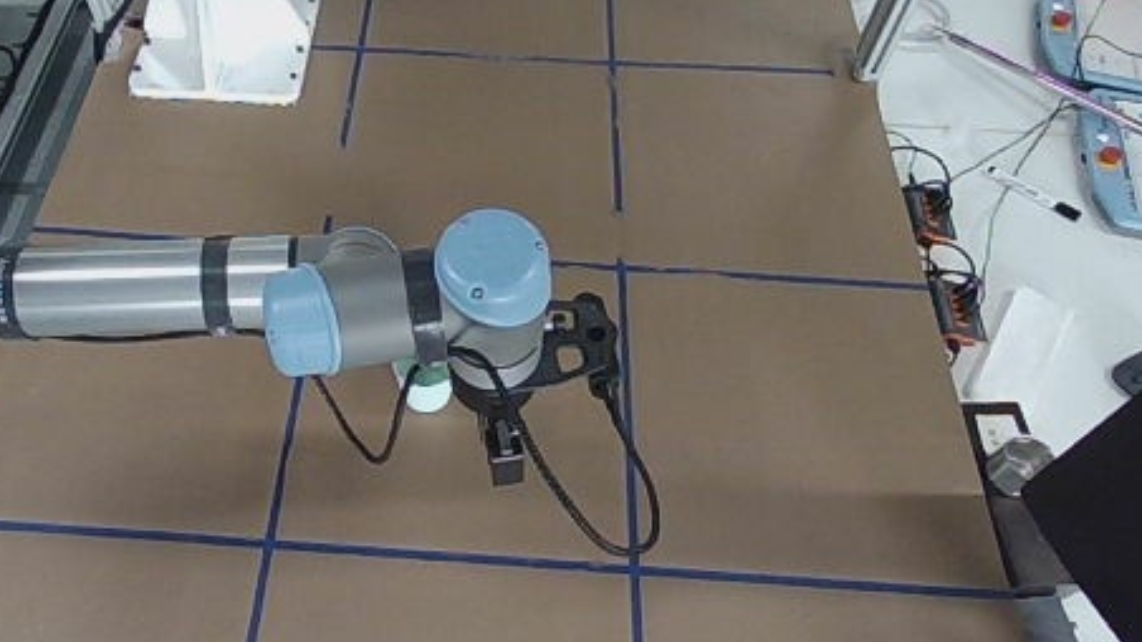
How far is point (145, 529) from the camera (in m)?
1.032
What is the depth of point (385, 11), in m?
1.534
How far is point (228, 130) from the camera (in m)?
1.384
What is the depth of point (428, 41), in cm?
149.9
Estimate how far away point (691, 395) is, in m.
1.128
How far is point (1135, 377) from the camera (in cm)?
121.5
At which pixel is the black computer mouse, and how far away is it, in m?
(1138, 370), 1.216 m
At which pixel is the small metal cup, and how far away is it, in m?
(1014, 463), 1.088 m
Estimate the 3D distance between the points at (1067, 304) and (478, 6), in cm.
98.7
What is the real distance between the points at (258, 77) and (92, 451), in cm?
62.7
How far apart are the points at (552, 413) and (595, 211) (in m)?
0.327
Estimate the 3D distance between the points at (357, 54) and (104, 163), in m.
0.420
